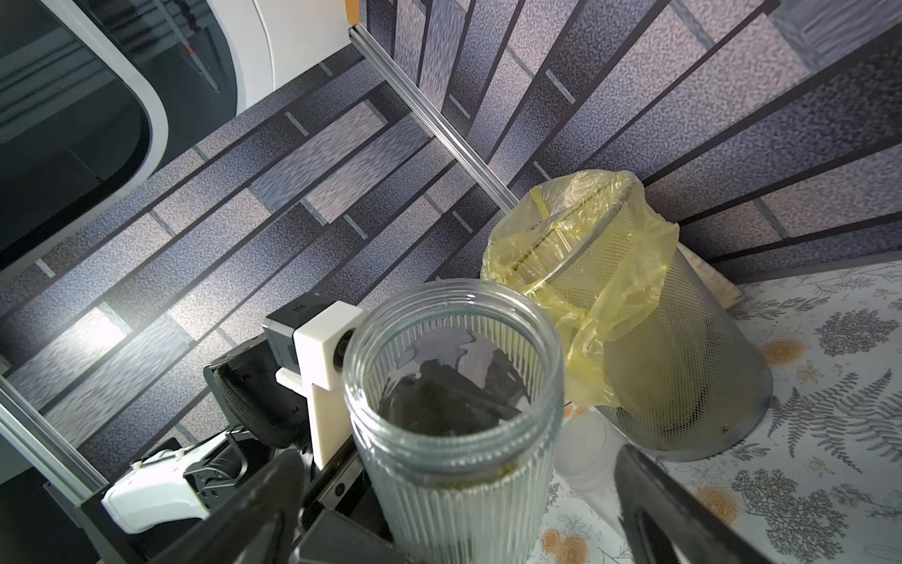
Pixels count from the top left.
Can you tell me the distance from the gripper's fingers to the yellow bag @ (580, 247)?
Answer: 25.3 centimetres from the fingertips.
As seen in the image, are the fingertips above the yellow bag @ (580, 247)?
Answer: No.
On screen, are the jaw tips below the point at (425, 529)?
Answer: No.
